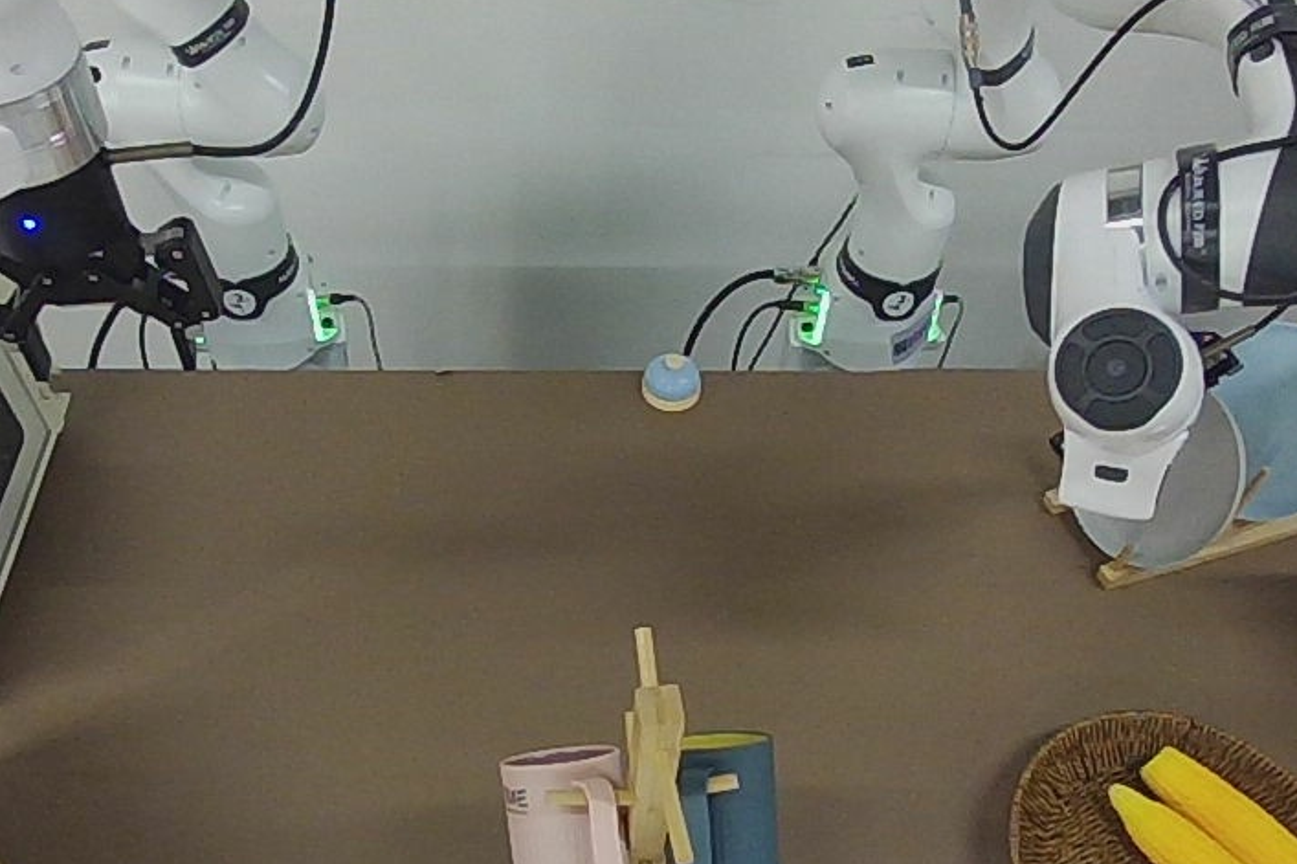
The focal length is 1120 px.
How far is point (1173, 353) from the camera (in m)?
0.647
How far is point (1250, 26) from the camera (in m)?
0.685
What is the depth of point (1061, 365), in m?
0.677
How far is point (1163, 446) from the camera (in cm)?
77.6
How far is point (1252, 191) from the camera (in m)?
0.648
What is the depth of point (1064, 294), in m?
0.692
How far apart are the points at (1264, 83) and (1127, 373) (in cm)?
20.0
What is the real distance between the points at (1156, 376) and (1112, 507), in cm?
17.5
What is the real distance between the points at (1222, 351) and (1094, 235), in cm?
23.5
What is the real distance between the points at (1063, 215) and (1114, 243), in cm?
3.9
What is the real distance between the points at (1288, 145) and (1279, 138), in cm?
0.9
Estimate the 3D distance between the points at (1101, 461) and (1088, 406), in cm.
14.3
